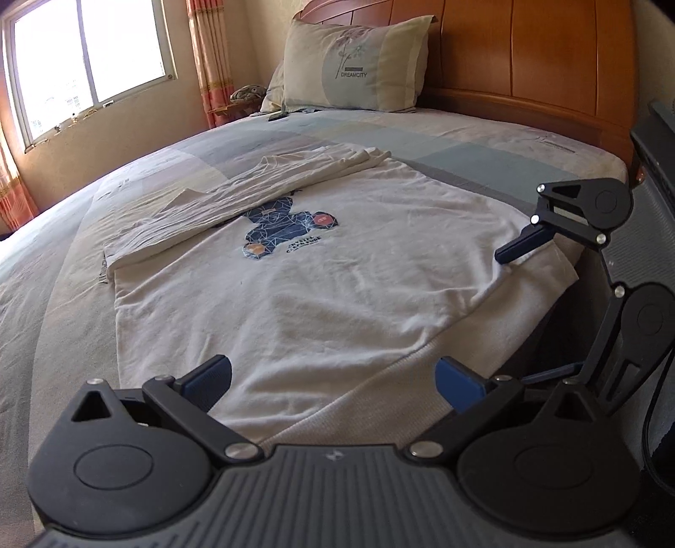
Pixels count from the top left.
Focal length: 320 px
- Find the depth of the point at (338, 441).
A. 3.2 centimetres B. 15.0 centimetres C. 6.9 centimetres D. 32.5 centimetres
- B.
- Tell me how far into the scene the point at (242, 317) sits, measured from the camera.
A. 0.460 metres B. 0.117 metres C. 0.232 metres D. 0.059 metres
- C.
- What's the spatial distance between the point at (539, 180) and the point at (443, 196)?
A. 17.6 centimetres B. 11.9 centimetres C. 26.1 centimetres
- A.
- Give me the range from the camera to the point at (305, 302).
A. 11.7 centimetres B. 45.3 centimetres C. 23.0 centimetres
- C.
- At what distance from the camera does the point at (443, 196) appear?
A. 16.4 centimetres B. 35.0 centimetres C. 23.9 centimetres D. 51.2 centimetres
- B.
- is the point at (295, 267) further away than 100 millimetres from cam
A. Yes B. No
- A.
